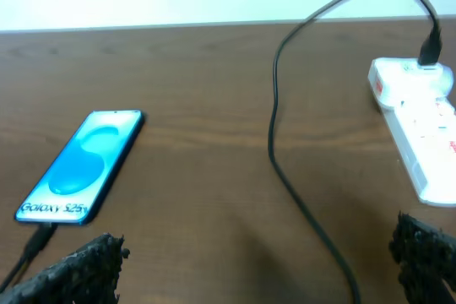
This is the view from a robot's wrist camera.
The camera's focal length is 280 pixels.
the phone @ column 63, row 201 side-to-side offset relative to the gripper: 17 cm to the left
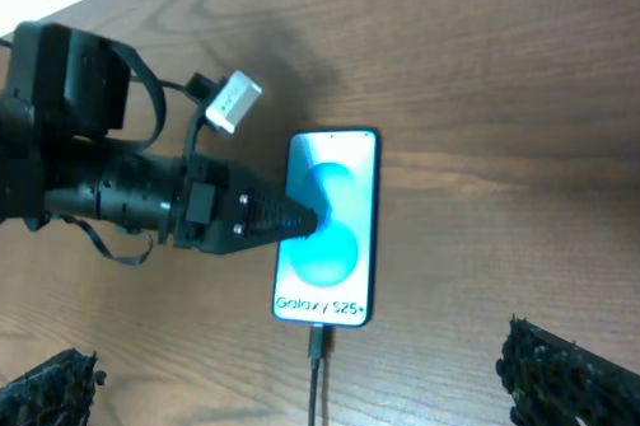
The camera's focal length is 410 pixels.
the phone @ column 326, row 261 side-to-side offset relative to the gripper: 3 cm to the right
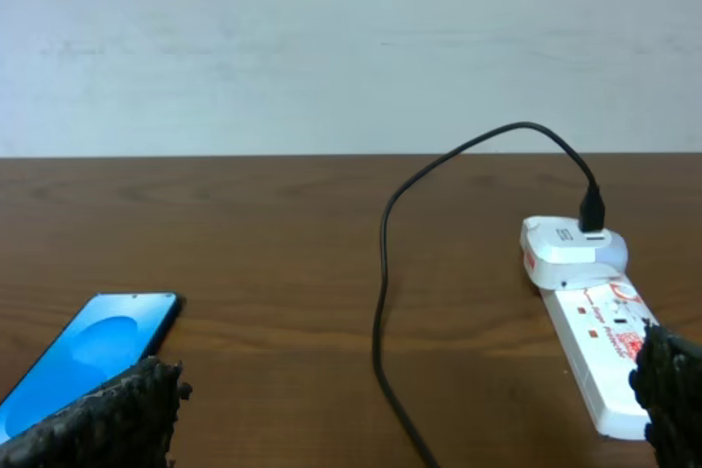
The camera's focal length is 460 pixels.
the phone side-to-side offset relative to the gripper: 20 cm to the left
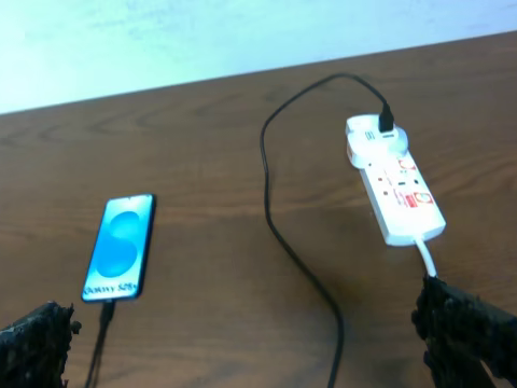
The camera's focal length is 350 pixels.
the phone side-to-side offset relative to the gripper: 14 cm to the left
